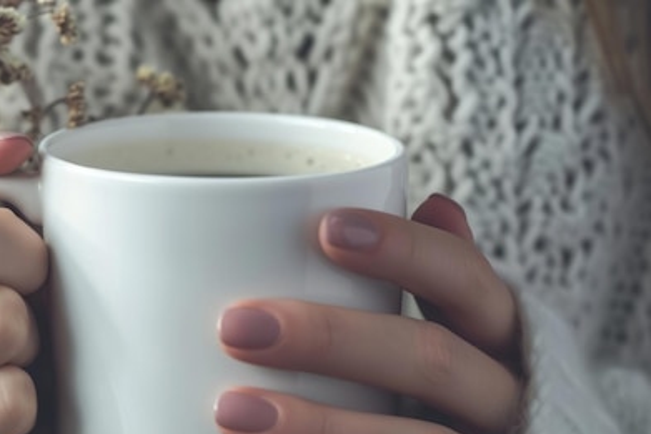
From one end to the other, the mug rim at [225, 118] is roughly 3 in.
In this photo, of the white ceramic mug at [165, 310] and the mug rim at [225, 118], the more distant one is the mug rim.
